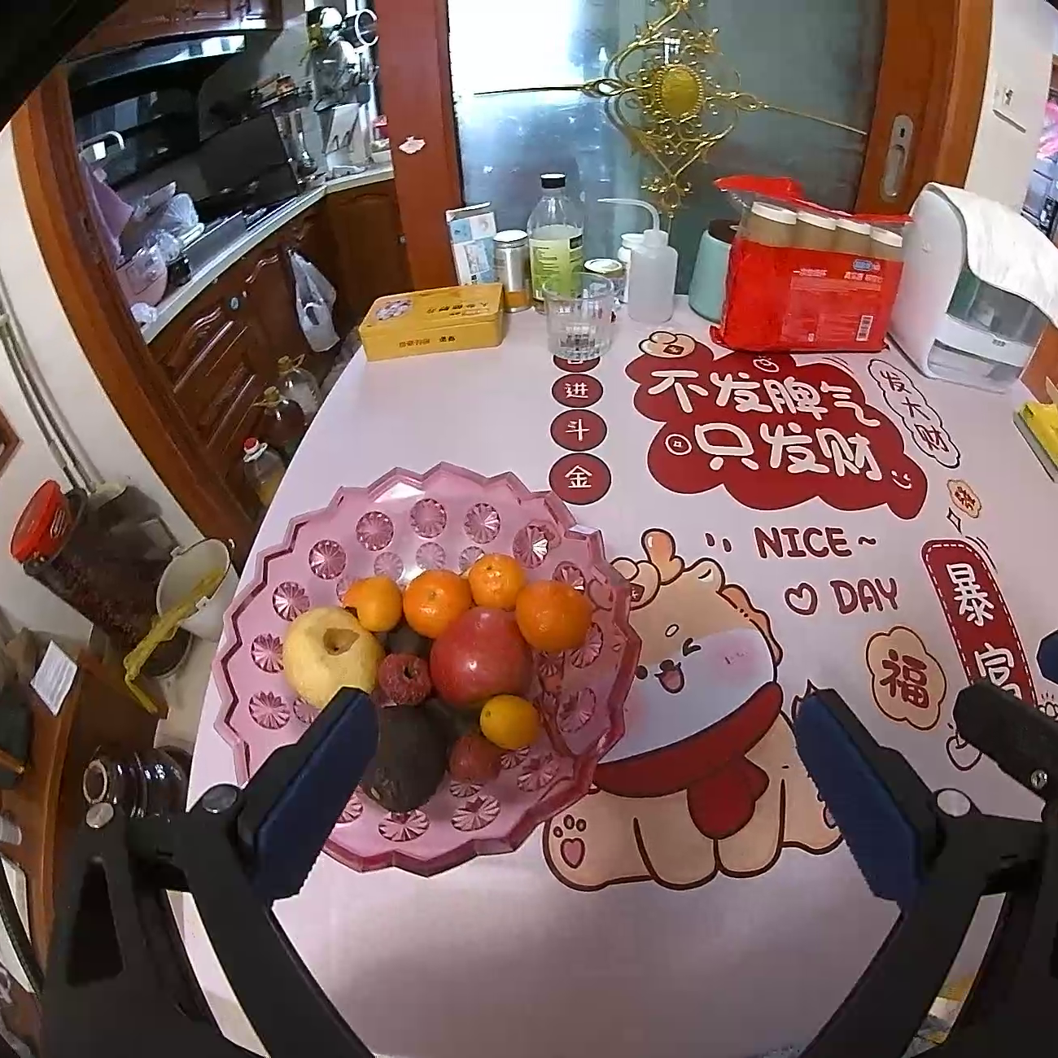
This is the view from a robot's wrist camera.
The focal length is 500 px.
Estimate the distance from the camera to the pink scalloped bowl.
Answer: The estimated depth of the pink scalloped bowl from the camera is 36.5 centimeters.
narrower than 8 centimeters, the red apple at 478,655?
Answer: yep
For the red apple at 478,655 and the dark avocado at 410,762, whose distance to the camera is larger?
Answer: For the red apple at 478,655 versus the dark avocado at 410,762, the deeper object is the red apple.
